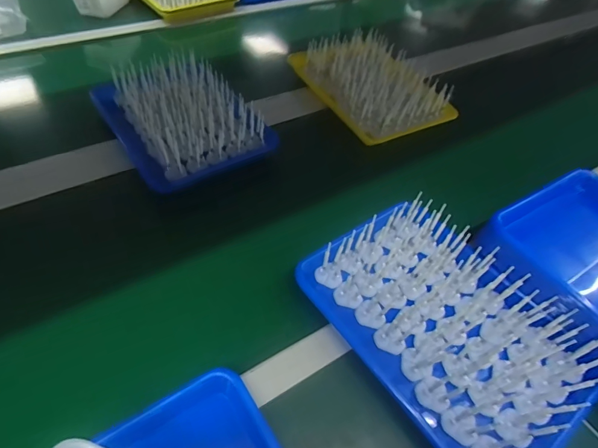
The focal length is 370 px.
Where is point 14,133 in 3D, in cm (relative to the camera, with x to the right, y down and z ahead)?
(-184.4, -58.6, 225.0)

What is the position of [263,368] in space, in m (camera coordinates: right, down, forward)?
(-0.044, 0.171, 0.436)

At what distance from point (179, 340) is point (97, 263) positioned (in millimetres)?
239

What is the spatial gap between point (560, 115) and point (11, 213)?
1394 mm

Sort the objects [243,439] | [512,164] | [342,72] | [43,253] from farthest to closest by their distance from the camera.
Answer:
1. [512,164]
2. [342,72]
3. [43,253]
4. [243,439]

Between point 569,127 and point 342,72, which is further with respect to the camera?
point 569,127

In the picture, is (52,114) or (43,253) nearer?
(43,253)

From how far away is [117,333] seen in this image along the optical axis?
0.743 metres

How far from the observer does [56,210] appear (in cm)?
68.5

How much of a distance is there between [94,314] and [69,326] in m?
0.048

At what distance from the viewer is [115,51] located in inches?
38.70

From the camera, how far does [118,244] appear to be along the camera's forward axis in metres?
0.751

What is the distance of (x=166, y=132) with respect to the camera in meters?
0.614

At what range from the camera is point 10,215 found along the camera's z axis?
63.7 cm

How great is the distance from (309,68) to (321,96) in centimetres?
6.9

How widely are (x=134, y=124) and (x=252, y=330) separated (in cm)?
48.7

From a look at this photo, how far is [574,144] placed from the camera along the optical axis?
103.6 cm

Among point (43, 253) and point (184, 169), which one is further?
point (43, 253)

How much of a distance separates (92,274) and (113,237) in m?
0.085

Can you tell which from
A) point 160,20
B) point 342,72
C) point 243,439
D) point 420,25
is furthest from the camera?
point 420,25

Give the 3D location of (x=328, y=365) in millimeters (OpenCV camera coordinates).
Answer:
(34, 170, 450)

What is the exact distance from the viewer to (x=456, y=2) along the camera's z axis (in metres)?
1.583

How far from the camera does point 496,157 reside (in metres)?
1.427
